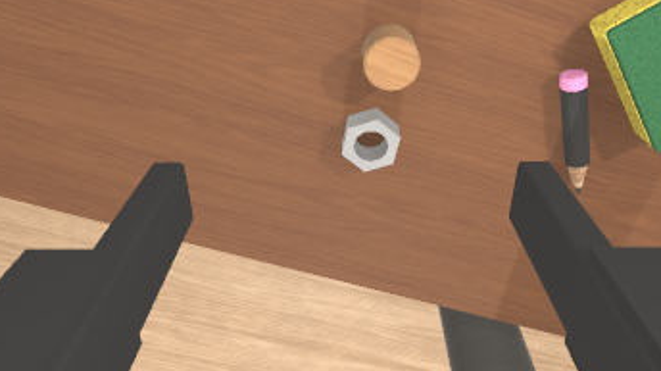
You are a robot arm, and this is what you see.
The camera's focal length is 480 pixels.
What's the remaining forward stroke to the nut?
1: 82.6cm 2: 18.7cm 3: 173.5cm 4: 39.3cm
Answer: 2: 18.7cm
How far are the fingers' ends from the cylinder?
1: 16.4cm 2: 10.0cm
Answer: 1: 16.4cm
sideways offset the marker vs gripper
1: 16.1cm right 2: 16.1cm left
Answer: 1: 16.1cm right
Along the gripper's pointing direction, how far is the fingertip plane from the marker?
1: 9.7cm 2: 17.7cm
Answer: 2: 17.7cm
